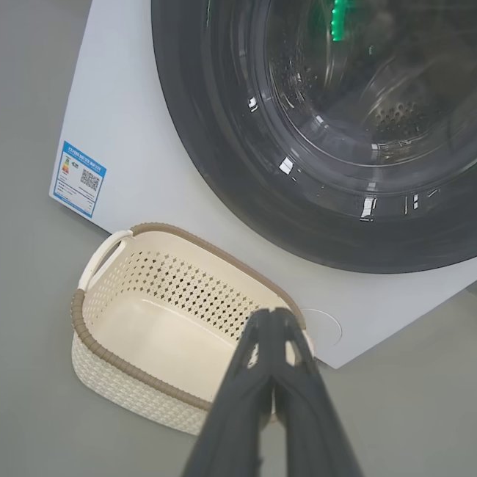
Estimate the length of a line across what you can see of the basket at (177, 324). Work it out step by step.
Actual size ≈ 23.3 cm
Endpoints: (125, 408), (223, 251)
Size in the image = √((223 − 125)² + (408 − 251)²) = 185 px
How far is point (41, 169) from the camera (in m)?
0.58
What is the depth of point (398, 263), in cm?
44.1
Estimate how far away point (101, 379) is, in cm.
36.5
